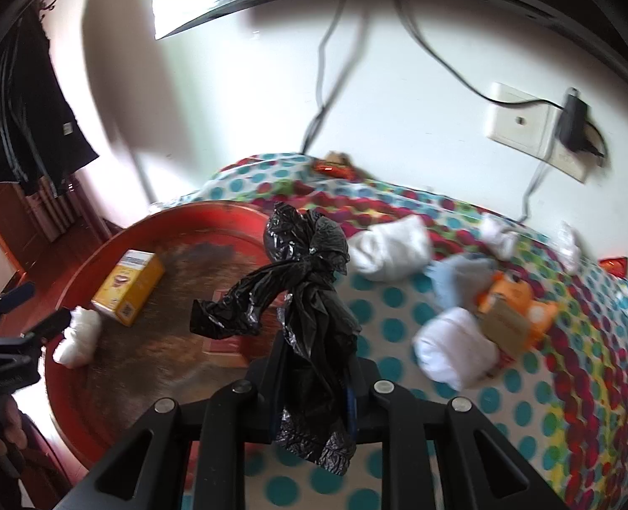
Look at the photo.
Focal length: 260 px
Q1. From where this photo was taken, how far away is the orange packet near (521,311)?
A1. approximately 16.9 centimetres

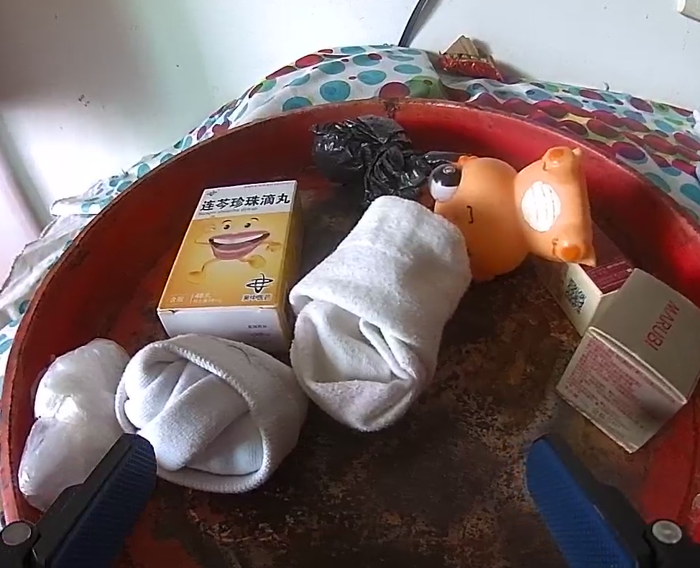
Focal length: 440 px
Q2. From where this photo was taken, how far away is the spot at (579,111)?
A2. approximately 34.5 centimetres

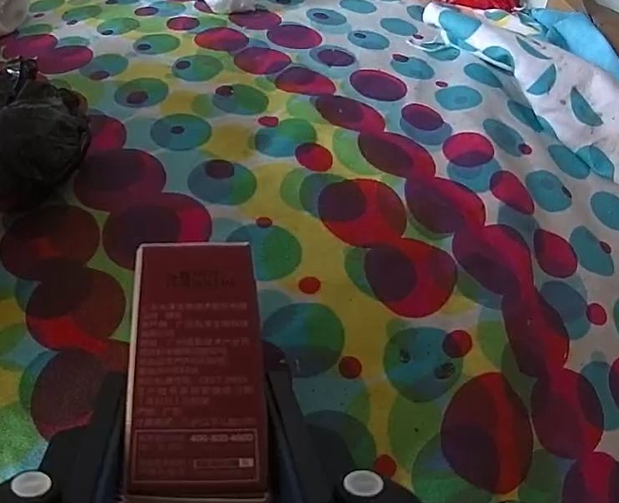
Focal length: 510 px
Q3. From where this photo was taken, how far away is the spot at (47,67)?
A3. approximately 22.2 centimetres

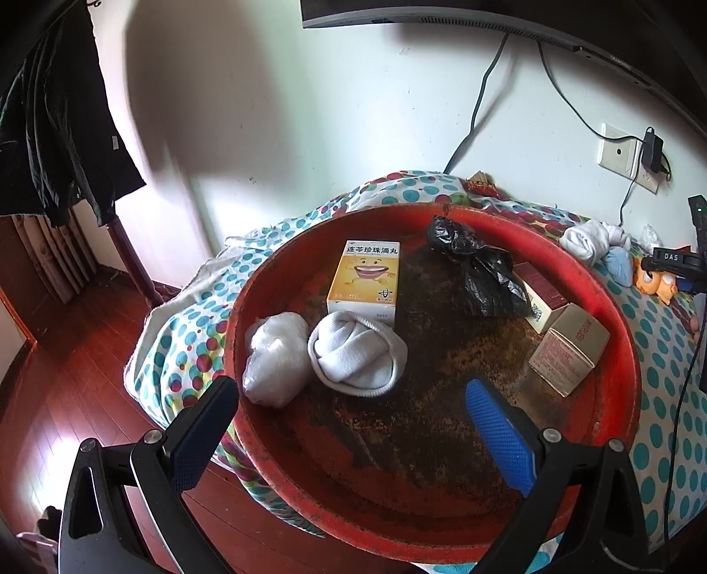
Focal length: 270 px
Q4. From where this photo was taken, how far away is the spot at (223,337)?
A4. approximately 35.1 centimetres

